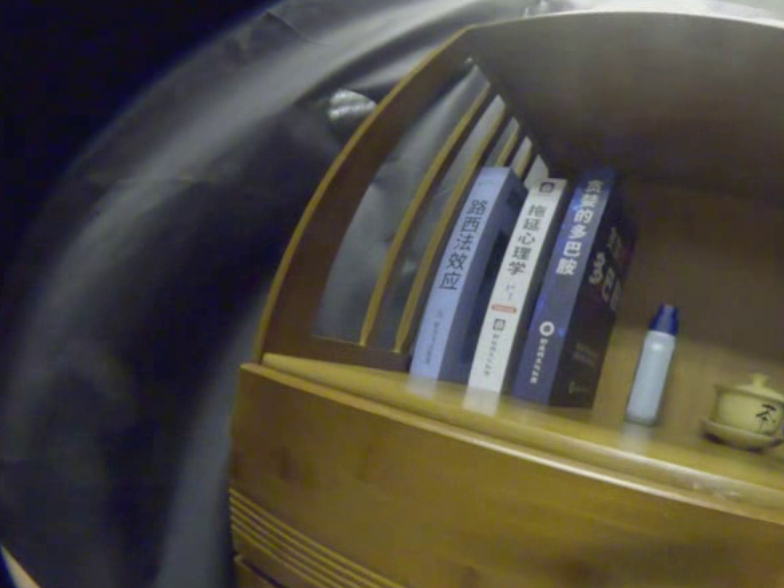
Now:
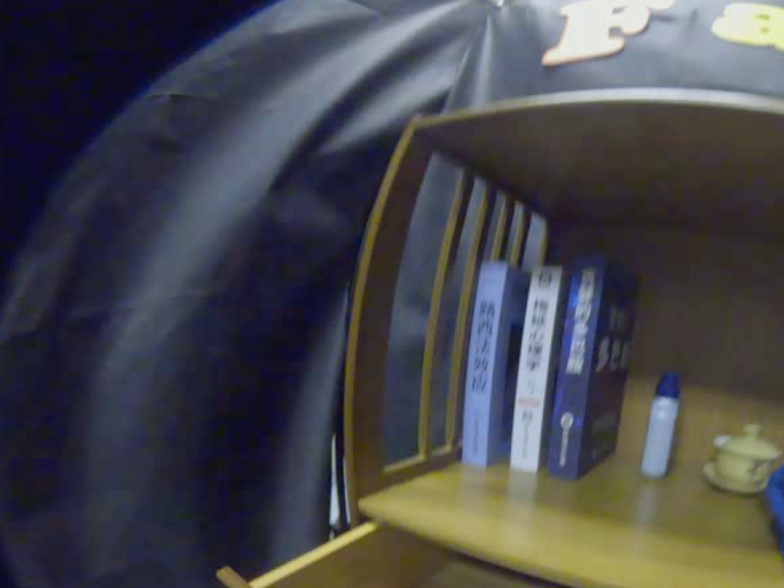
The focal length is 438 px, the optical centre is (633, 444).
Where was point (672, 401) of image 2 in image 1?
[668, 335]
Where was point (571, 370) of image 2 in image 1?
[561, 273]
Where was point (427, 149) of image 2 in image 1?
[466, 50]
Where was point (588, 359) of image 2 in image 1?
[581, 266]
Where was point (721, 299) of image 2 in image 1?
[723, 254]
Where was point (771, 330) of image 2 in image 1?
[774, 288]
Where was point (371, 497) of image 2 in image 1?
[294, 358]
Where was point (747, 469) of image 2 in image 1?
[756, 413]
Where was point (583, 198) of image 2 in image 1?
[596, 134]
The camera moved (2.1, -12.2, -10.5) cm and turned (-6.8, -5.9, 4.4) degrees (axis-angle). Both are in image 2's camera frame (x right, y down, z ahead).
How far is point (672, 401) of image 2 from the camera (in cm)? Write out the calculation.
Match in image 1: (668, 335)
Lens distortion: too large to triangulate
Depth ≈ 51.5 cm
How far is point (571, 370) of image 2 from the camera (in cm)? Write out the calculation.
Match in image 1: (561, 273)
Lens distortion: too large to triangulate
Depth ≈ 45.2 cm
